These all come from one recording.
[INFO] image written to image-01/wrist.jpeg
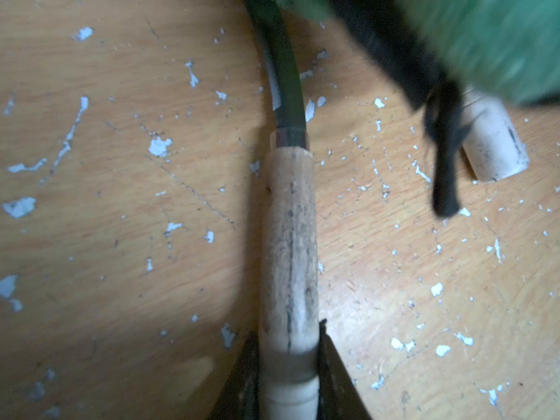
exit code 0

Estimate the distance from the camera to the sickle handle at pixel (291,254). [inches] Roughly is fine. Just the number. 3
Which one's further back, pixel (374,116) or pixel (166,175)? pixel (374,116)
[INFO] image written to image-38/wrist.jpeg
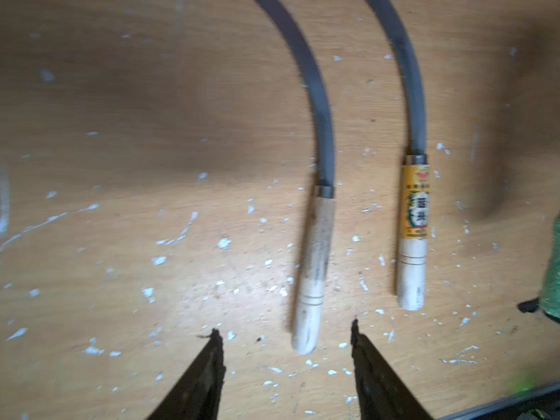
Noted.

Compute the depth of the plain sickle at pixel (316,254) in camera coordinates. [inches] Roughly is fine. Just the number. 7
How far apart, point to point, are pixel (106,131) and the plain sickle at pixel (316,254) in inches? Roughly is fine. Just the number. 7
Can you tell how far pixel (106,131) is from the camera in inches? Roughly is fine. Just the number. 6
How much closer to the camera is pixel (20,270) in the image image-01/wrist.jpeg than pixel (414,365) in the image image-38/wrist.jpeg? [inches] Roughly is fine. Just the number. 7
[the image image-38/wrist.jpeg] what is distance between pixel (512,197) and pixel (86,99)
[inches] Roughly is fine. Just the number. 16
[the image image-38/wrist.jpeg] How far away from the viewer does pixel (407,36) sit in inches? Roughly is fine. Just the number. 8
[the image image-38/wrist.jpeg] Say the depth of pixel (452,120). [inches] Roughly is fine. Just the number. 9
